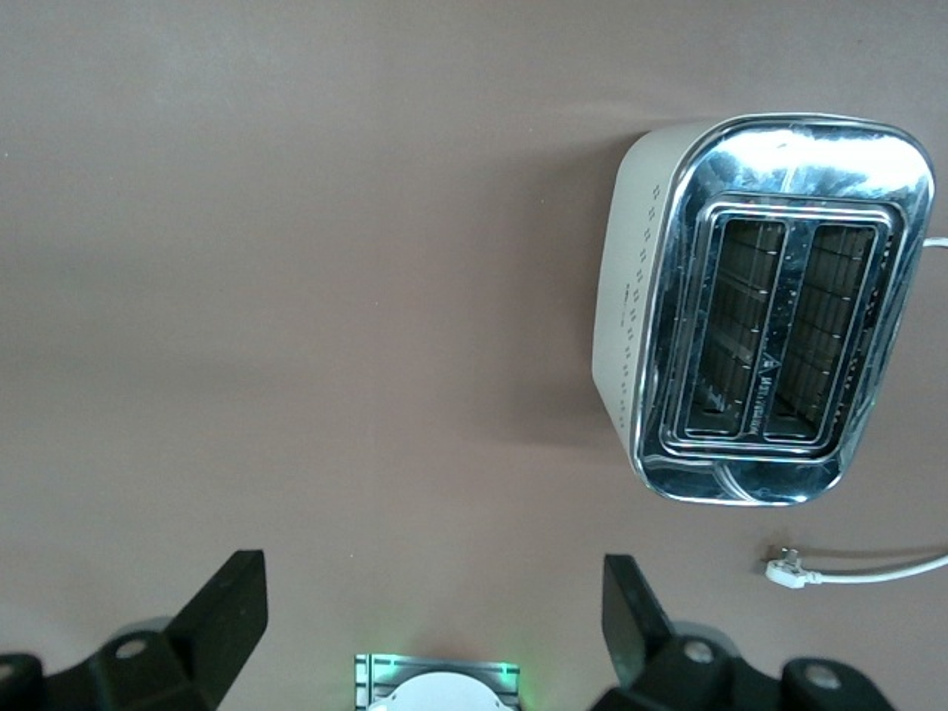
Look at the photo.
Tell me the along-axis distance from the gripper's tips to the toaster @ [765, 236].

about 18.9 cm

Self-check: in my camera frame, up or down to aim at the toaster?

up

Q: lateral offset of the toaster from the end effector's fingertips.

right: 18.4 cm

